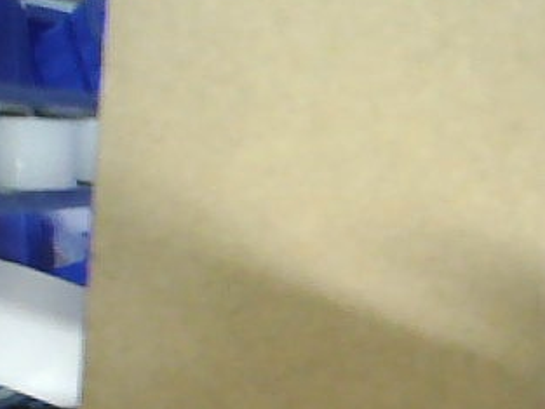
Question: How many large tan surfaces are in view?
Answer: There is one large tan surface.

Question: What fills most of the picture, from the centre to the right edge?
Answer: A flat tan surface, like cardboard

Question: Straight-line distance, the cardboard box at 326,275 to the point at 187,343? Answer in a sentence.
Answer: Going straight from the cardboard box at 326,275 to the point at 187,343 covers 17 mm.

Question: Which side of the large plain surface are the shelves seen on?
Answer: The shelves are to the left of the large plain surface.

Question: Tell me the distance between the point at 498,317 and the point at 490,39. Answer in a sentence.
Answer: The actual distance between the point at 498,317 and the point at 490,39 is close to 30 mm.

